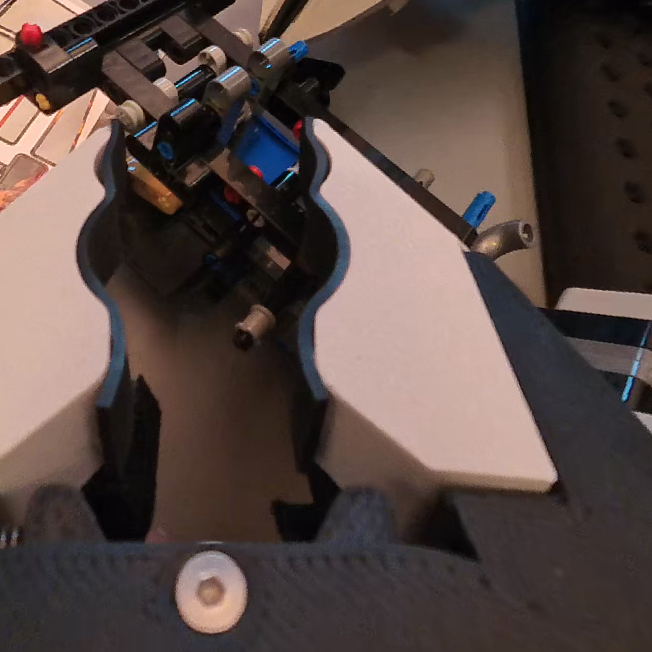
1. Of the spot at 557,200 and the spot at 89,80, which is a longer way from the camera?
The spot at 557,200
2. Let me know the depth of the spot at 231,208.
13.5 centimeters
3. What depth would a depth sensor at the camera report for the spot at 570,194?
24.1 centimeters
